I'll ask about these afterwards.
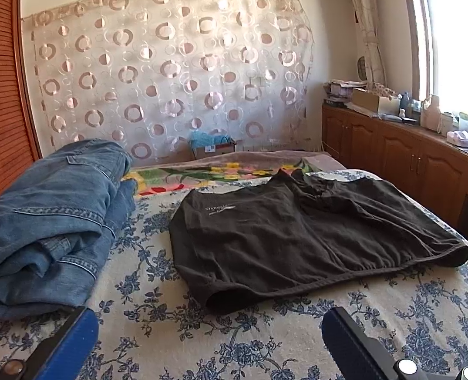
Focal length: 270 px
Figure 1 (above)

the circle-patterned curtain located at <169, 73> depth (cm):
189.3
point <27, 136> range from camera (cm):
95.3
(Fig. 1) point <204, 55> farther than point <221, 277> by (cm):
163.3
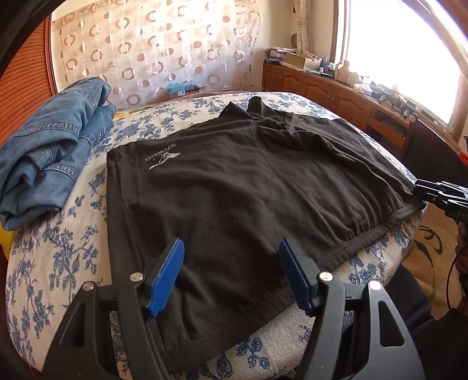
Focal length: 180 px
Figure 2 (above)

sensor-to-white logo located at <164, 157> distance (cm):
20.1
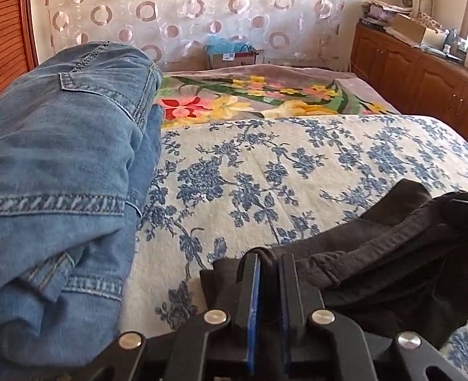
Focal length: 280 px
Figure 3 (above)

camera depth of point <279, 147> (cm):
32.4
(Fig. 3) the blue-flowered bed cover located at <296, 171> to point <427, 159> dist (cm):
20.2
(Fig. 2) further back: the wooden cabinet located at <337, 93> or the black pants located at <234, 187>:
wooden cabinet
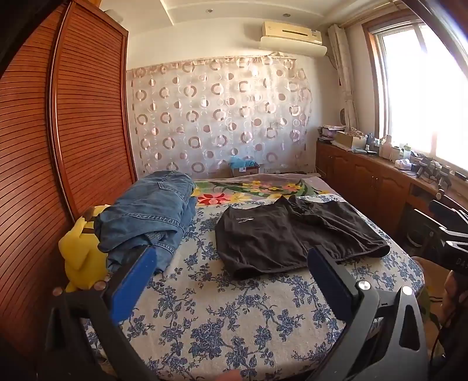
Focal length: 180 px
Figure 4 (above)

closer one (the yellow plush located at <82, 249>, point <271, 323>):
point <271, 323>
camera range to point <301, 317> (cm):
21.2
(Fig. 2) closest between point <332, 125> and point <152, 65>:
point <332, 125>
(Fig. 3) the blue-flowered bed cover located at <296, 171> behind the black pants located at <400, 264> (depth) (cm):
14.7
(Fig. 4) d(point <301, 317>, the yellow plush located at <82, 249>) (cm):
68.6
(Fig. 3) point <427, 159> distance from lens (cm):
31.5
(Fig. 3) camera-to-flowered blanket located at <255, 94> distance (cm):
109.5
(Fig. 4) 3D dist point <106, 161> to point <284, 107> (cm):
196.8
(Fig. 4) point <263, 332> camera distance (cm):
19.8
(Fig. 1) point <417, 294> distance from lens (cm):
22.8
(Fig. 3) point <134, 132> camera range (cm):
18.5
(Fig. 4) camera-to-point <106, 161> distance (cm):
88.8
